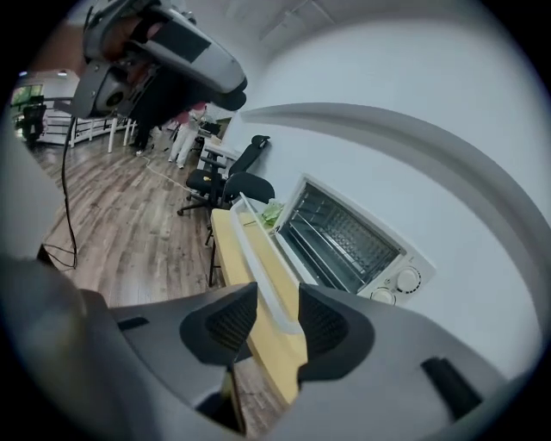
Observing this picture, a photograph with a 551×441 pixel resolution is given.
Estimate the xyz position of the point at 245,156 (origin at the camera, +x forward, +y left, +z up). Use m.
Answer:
(1.447, 0.399, 0.773)

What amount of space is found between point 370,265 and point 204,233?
1450 millimetres

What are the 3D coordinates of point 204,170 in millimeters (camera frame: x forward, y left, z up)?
(1500, 969, 646)

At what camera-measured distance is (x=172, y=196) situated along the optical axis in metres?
1.468

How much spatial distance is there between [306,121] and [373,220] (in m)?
1.175

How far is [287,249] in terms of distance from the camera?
1.445 ft

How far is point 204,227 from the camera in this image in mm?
1363

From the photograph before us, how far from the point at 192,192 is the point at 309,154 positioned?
178.2 cm

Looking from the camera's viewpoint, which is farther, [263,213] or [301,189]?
[263,213]

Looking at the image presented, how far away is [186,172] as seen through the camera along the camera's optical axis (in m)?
2.187

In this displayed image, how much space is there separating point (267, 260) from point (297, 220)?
7.71 inches

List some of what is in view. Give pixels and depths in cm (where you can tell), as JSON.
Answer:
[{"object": "long door handle", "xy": [258, 267]}, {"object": "oven", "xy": [345, 242], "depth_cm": 52.5}]

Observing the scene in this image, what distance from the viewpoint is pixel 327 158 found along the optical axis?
32.74 inches

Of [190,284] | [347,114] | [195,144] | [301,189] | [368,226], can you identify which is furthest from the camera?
[195,144]

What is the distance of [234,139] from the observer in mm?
2595

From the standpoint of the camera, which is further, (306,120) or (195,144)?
(195,144)

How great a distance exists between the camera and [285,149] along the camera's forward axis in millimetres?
1190

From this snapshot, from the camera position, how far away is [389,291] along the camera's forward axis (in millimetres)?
191
